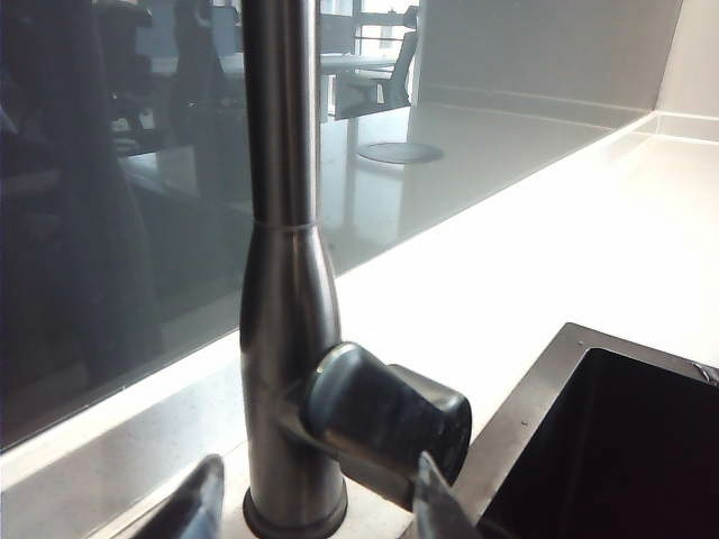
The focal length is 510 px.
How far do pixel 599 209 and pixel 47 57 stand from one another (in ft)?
2.183

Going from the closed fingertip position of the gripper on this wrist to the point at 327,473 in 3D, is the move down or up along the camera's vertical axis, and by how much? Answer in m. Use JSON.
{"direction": "down", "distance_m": 0.047}

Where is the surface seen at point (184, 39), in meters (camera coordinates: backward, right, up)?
(-0.220, -0.079, 0.099)

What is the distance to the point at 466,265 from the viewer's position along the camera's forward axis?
503mm

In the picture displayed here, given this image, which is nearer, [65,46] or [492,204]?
[65,46]

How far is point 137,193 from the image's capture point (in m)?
0.220

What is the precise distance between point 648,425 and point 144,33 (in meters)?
0.372

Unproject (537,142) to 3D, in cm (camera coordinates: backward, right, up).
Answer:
(-61.6, 20.3, 15.5)

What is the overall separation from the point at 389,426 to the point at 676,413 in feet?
0.942

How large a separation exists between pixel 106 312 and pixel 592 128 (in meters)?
0.763

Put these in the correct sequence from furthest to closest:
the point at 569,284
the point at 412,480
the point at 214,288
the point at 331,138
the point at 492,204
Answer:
the point at 492,204 > the point at 569,284 > the point at 331,138 > the point at 214,288 > the point at 412,480

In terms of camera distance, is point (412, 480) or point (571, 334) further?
point (571, 334)

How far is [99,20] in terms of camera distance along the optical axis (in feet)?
0.619

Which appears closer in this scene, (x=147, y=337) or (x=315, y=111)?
(x=315, y=111)

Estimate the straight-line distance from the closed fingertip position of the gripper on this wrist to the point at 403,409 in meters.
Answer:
0.047

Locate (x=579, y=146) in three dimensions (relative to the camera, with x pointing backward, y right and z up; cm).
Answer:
(-75.9, 31.1, 18.4)

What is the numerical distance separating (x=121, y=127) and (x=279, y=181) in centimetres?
8.5

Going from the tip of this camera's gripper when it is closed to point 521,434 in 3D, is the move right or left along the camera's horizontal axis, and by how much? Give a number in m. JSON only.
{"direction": "right", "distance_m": 0.093}

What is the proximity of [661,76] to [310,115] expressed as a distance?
3.810 ft

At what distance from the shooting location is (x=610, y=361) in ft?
1.153

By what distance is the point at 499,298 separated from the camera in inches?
17.51

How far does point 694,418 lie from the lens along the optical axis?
13.05 inches

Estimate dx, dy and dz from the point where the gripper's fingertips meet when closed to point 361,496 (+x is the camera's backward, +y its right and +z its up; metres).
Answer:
(-0.150, 0.005, -0.070)

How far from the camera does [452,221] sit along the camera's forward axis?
0.475m

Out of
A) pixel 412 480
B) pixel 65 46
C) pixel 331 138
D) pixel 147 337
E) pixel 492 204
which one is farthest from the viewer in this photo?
pixel 492 204

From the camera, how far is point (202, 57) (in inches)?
9.03

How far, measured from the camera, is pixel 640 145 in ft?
3.465
